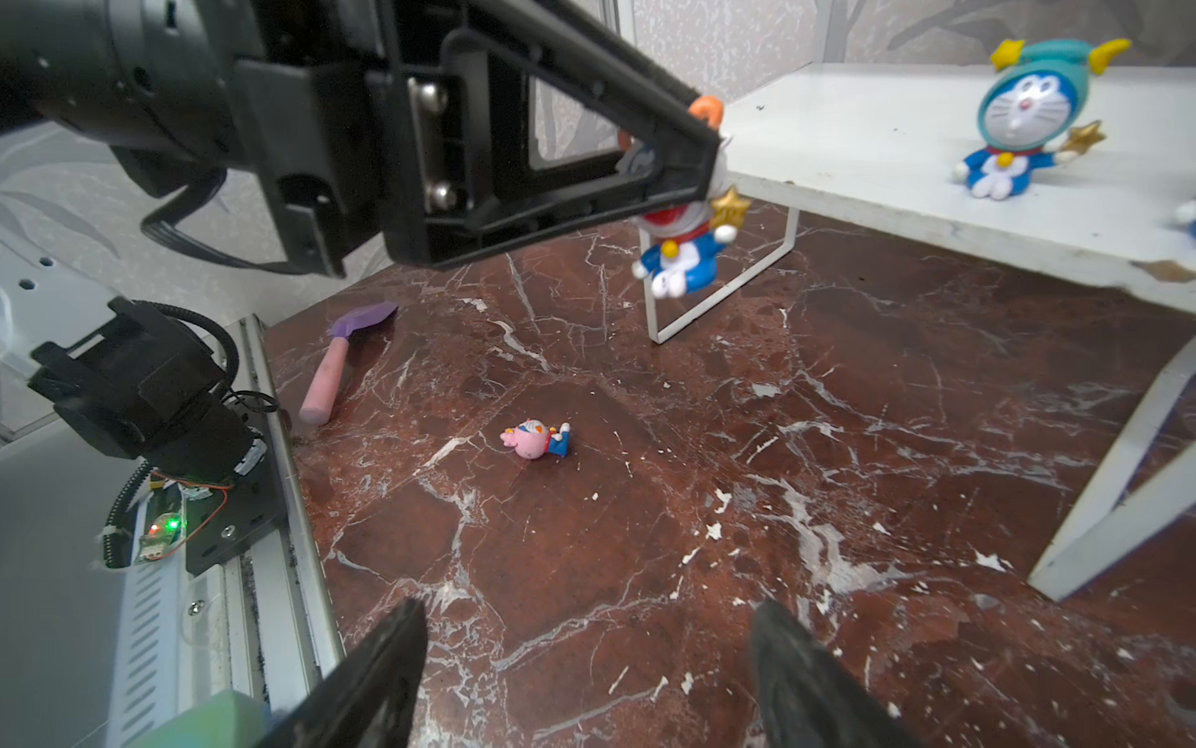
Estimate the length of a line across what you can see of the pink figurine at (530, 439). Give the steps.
Physical size ≈ 5.2 cm
Edges: (500, 436), (568, 443)
Size in pixels = sqrt((568 - 500)^2 + (443 - 436)^2) = 68 px
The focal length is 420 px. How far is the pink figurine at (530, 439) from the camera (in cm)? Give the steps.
Depth = focal length * physical size / size in pixels = 420 * 5.2 / 68 = 32.1 cm
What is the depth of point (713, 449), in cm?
31.1
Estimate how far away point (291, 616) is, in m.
0.28
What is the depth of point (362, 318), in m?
0.50
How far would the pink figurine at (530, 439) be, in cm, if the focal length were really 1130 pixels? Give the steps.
Depth = focal length * physical size / size in pixels = 1130 * 5.2 / 68 = 86.4 cm
